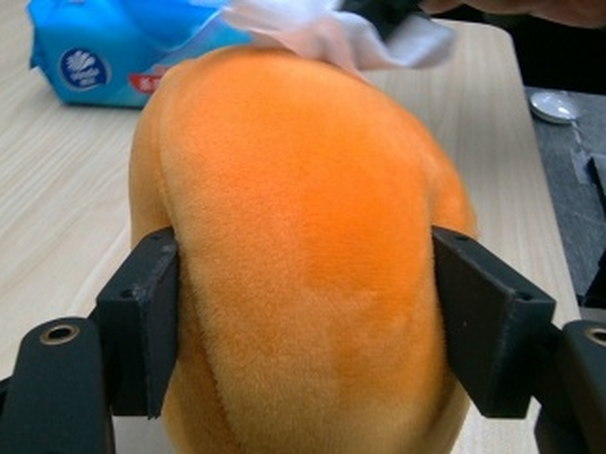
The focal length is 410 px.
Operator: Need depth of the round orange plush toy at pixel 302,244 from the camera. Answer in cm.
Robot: 8.0 cm.
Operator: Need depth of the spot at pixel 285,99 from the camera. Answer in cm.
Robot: 9.2 cm.
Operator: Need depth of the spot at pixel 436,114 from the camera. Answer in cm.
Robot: 30.7 cm.
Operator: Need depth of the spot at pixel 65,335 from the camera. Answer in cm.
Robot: 6.2 cm.
